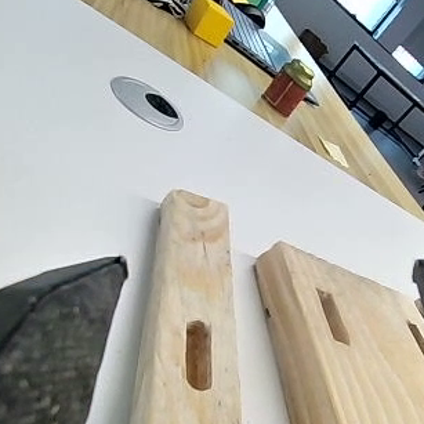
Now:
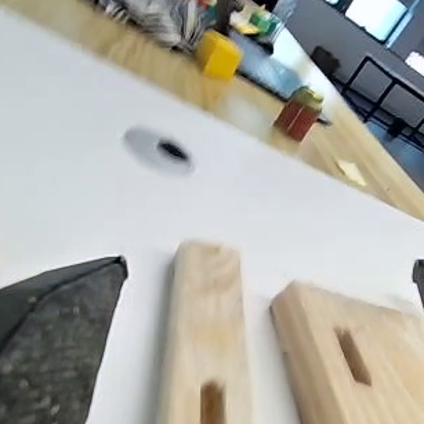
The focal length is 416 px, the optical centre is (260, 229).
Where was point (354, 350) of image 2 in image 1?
[334, 311]
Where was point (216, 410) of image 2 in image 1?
[201, 349]
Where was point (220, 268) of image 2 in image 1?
[208, 220]
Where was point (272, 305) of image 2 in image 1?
[257, 264]
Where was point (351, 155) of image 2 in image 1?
[335, 136]
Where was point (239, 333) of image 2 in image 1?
[225, 282]
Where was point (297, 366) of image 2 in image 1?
[279, 321]
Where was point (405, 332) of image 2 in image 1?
[382, 302]
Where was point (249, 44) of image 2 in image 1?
[240, 15]
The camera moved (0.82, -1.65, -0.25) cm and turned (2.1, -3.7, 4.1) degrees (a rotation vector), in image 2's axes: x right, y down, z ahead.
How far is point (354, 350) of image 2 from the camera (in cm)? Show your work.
Match in image 1: (334, 311)
Lens distortion: small
Without the rotation = (334, 311) rotated by (-2.1, 3.7, -4.1) degrees = (369, 322)
Parallax in y = 322 − 350 = -28 px
Pixels from centre = 322 − 229 = 93 px
Depth = (focal length × move down − pixels from centre × move ahead) ÷ parallax = (416 × (-1.65) − 93 × (-0.25)) ÷ (-28) = (-686.4 − (-23.25)) ÷ (-28) = -663.15 ÷ (-28) = 23.7 cm
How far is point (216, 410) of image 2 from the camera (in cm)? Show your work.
Match in image 1: (201, 349)
Lens distortion: small
Without the rotation = (201, 349) rotated by (-2.1, 3.7, -4.1) degrees = (237, 368)
Parallax in y = 368 − 410 = -42 px
Pixels from centre = 368 − 229 = 139 px
Depth = (focal length × move down − pixels from centre × move ahead) ÷ parallax = (416 × (-1.65) − 139 × (-0.25)) ÷ (-42) = (-686.4 − (-34.75)) ÷ (-42) = -651.65 ÷ (-42) = 15.5 cm
